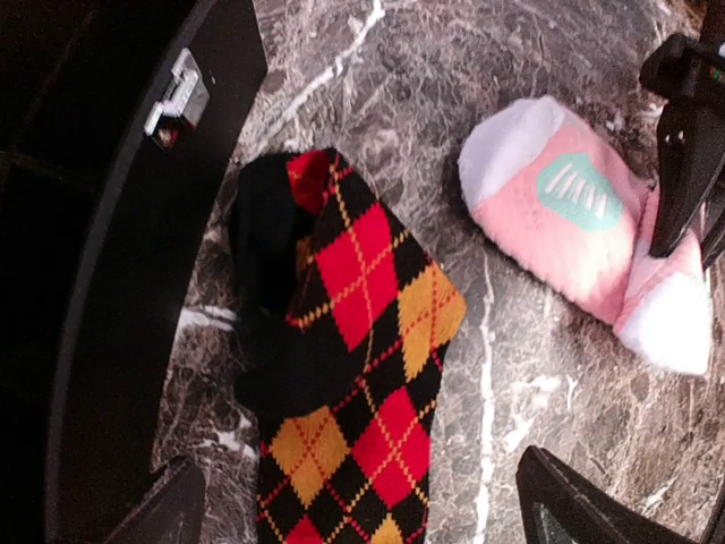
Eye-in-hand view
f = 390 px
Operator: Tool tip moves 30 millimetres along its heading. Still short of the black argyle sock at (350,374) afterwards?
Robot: yep
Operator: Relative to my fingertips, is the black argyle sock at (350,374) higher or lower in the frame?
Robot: higher
